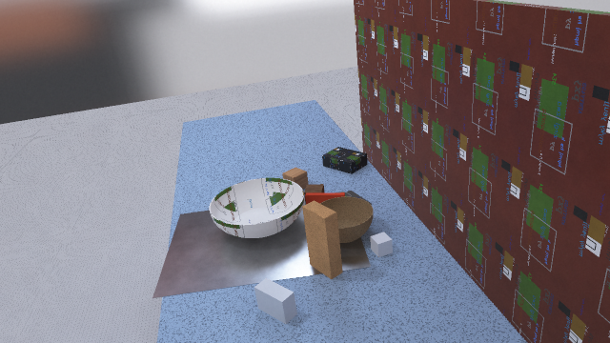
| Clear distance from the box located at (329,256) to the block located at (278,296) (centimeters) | 9.6 |
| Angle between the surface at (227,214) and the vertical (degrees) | 49 |
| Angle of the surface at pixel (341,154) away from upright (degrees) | 89 |
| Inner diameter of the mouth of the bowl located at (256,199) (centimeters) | 19.9 |
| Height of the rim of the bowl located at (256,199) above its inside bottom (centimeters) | 5.6 |
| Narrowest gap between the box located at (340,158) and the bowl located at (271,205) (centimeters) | 19.9 |
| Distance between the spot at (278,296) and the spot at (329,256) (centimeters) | 11.9 |
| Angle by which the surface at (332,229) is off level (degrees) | 90 |
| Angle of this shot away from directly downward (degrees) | 65 |
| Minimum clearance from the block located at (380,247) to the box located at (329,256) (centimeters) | 7.9 |
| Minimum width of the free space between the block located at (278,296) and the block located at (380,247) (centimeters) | 19.9 |
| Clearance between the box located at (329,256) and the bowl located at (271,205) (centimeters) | 9.1 |
